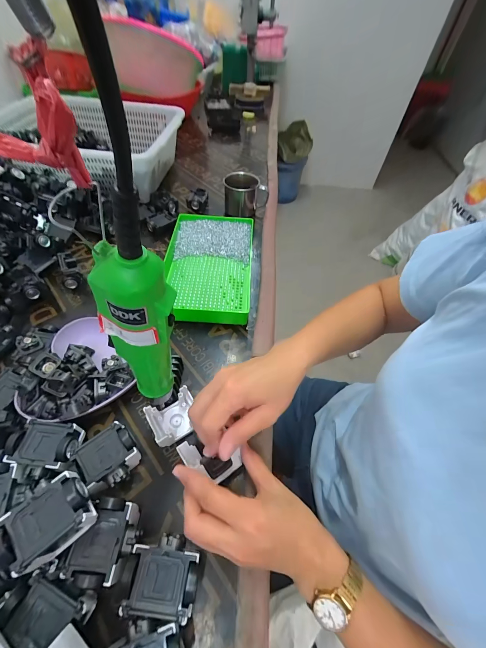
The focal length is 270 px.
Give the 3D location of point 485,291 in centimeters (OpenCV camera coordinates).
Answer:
(19.5, -2.6, 21.8)

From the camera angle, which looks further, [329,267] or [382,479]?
[329,267]

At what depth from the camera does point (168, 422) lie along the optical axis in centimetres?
32.8

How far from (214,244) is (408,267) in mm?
323

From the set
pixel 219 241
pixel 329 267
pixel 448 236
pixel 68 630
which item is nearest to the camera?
pixel 68 630

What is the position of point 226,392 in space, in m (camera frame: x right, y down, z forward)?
(-0.016, 0.063, 0.249)

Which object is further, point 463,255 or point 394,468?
point 463,255

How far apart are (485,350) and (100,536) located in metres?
0.352

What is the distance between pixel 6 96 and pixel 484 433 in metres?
1.857

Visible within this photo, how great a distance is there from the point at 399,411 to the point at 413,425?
18 mm

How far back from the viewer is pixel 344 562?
23.4cm

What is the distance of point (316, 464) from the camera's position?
411 mm

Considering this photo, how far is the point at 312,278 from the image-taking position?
71.08 inches

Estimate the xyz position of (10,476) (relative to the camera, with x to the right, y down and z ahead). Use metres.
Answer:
(-0.224, 0.148, 0.262)

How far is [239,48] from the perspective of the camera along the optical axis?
4.160 ft

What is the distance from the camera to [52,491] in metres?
0.221

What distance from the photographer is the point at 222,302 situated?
0.441 metres

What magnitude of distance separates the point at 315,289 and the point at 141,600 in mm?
1757

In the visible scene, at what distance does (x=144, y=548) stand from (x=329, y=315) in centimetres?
30.7

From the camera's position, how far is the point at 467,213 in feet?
3.388

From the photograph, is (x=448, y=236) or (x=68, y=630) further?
(x=448, y=236)

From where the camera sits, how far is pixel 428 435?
216mm

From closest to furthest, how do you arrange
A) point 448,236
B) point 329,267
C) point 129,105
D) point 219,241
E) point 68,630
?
point 68,630 → point 448,236 → point 219,241 → point 129,105 → point 329,267
